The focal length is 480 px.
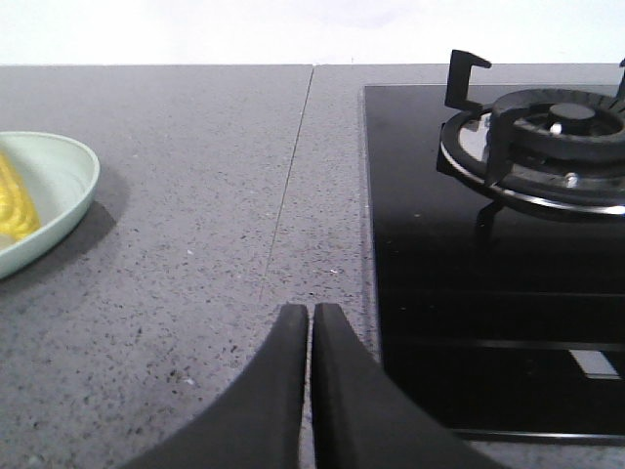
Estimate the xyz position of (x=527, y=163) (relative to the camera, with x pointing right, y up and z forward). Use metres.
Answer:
(0.144, 0.037, 0.331)

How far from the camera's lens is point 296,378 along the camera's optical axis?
0.271ft

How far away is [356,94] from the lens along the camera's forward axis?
1.704ft

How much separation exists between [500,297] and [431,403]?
73 mm

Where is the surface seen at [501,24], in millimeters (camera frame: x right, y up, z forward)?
(222, 232, 584)

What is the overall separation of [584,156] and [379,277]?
0.171 metres

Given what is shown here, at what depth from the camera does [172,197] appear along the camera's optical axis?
348mm

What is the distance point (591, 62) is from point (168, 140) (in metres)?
0.503

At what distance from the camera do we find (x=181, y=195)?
350 millimetres

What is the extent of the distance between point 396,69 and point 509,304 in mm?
419

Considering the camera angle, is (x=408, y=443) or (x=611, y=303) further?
(x=611, y=303)

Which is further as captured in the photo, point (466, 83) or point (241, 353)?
point (466, 83)

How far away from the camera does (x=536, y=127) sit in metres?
0.336

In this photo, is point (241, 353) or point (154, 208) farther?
point (154, 208)

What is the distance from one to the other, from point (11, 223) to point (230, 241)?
0.119 meters

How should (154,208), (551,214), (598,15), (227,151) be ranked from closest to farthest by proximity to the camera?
(551,214)
(154,208)
(227,151)
(598,15)

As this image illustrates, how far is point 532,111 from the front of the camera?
37.3 cm

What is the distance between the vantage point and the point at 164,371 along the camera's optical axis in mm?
214

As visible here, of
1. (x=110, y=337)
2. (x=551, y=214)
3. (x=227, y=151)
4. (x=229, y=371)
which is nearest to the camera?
(x=229, y=371)

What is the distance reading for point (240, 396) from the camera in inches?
3.00

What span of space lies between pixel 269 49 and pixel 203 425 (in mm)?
604

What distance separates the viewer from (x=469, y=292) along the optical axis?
241mm

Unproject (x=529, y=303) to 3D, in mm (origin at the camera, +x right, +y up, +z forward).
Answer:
(102, -40, 233)
